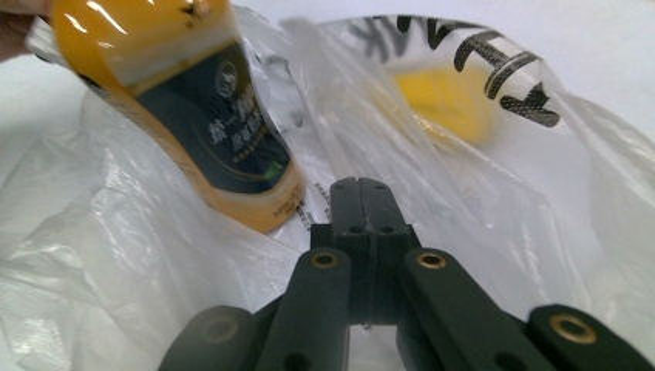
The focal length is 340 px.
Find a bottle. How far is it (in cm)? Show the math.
Location: (209, 116)
Opposite edges: (144, 128), (234, 23)
Size in the image = sqrt((234 - 144)^2 + (128 - 23)^2) = 138 px
Real size: about 5.0 cm
Depth = focal length * real size / size in the image = 340 * 5.0 / 138 = 12.3 cm
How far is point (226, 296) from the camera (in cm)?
17.4
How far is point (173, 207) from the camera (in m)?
0.209
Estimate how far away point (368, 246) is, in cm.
8.0
